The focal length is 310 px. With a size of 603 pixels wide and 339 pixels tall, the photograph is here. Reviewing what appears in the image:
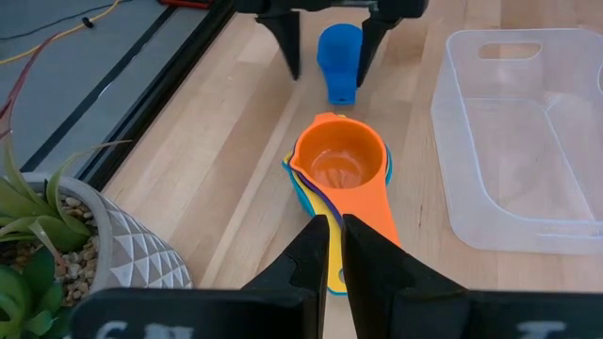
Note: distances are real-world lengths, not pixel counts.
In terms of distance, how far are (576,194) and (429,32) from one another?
270 millimetres

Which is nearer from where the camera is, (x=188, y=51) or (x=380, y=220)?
(x=380, y=220)

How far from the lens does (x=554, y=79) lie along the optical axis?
1.055 feet

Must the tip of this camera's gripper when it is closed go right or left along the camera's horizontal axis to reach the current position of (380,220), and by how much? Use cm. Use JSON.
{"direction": "right", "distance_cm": 4.3}

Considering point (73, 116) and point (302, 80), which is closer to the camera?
point (302, 80)

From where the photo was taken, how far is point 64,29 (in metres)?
1.995

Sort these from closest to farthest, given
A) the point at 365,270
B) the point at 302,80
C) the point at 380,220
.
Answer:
the point at 365,270
the point at 380,220
the point at 302,80

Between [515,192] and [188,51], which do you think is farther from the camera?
[188,51]

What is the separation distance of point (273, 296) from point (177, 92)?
40.0 cm

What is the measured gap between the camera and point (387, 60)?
1.298ft

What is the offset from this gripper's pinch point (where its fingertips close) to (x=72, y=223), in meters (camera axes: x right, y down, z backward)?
(-0.131, 0.008, -0.048)

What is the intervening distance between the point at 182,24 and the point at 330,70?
6.541 ft

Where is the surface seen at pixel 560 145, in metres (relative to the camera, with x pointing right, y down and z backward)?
(0.263, -0.028, -0.311)

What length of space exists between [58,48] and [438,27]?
232.2cm

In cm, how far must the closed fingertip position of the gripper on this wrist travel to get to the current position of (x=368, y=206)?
11.5

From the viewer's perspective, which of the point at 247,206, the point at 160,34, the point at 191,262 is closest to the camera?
the point at 191,262

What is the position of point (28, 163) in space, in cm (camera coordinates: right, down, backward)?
(-127.7, -4.4, -139.8)

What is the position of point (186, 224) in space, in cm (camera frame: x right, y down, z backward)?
(-11.1, 4.9, -28.7)

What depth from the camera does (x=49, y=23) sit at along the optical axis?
6.720ft

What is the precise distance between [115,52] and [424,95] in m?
2.059

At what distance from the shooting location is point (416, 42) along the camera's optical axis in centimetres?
41.2

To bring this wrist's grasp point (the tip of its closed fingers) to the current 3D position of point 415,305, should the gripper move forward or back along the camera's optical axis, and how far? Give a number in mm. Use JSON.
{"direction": "back", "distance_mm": 60}

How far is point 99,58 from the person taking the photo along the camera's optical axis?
1806 mm

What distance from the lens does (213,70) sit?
1.327ft

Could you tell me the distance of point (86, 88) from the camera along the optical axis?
1663mm

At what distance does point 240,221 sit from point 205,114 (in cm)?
15.0

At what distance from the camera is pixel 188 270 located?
26.3cm
